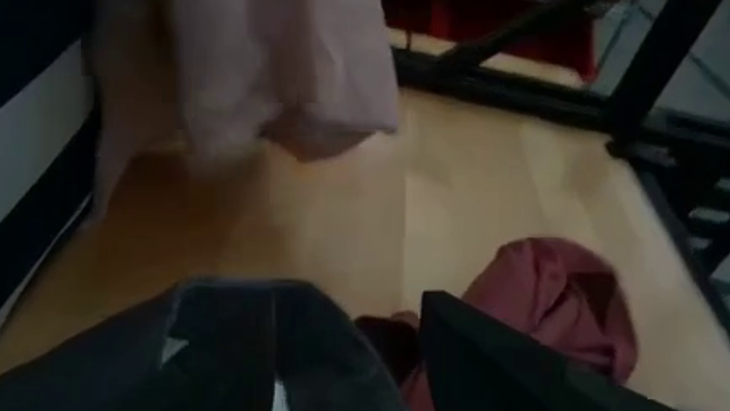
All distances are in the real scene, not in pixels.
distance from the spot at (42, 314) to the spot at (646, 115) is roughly 0.66m
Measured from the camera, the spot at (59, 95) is 0.28m away.
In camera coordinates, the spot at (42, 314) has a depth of 0.30m.
